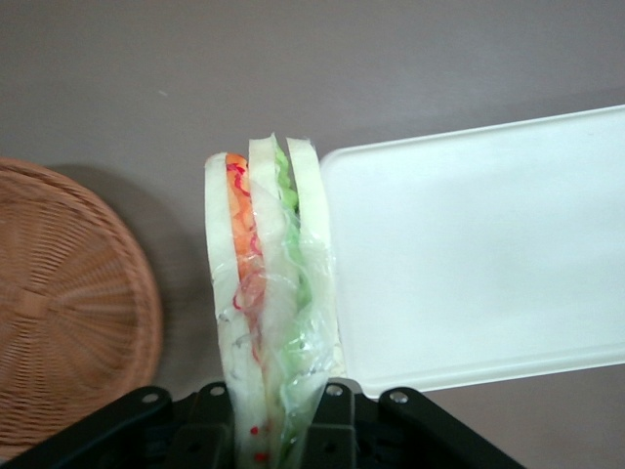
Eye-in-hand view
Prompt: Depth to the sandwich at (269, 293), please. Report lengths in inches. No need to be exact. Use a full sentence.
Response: The sandwich at (269, 293) is at a depth of 5 in.

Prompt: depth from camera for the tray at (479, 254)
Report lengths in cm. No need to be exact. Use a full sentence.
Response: From where the picture was taken, the tray at (479, 254) is about 39 cm away.

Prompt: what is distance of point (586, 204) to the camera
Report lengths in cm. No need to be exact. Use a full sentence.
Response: In this image, the depth of point (586, 204) is roughly 39 cm.

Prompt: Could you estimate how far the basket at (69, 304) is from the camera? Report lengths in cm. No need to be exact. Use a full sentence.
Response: The basket at (69, 304) lies at roughly 39 cm from the camera.

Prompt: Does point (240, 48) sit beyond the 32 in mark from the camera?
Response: No

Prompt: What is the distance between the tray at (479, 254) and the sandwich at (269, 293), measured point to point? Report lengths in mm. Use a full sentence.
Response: The sandwich at (269, 293) lies at a distance from the tray at (479, 254) of about 324 mm.

